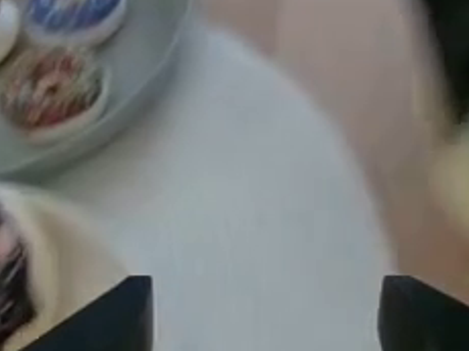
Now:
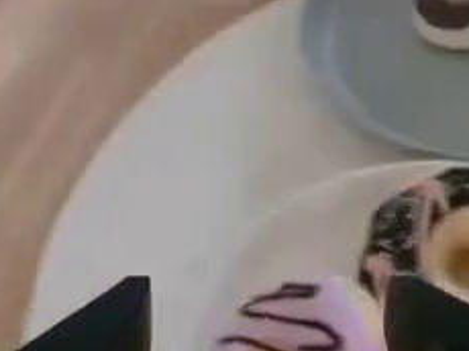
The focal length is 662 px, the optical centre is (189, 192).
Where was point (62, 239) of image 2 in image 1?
out of view
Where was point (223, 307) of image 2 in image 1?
out of view
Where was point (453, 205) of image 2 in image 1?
out of view
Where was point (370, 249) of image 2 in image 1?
out of view
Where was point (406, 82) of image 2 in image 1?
out of view
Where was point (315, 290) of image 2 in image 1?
out of view
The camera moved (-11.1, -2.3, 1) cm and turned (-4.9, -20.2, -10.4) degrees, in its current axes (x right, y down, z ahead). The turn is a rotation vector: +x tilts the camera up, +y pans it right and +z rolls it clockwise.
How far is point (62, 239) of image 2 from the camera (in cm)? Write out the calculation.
In image 1: out of view, so can't triangulate
Depth: about 35.8 cm
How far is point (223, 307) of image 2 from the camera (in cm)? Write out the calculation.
In image 1: out of view, so can't triangulate
Depth: about 28.1 cm
